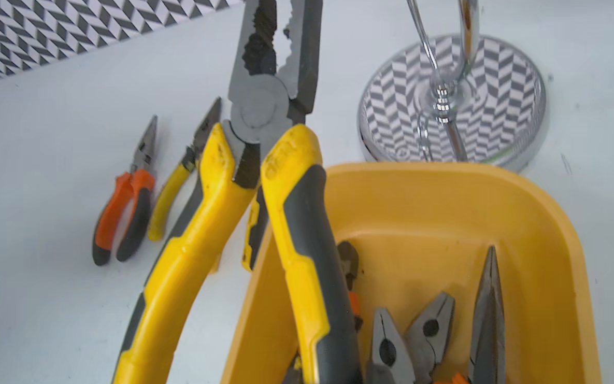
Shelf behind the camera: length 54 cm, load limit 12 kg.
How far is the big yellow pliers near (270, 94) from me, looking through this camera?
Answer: 106 mm
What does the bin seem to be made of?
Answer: Smooth plastic
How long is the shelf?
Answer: The shelf is 54 cm long.
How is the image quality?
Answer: Somewhat soft and hazy
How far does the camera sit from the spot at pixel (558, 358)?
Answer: 157 mm
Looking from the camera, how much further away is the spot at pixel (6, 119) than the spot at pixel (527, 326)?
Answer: 377 mm
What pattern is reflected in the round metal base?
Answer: It shows a zigzag pattern of light and dark blocks.
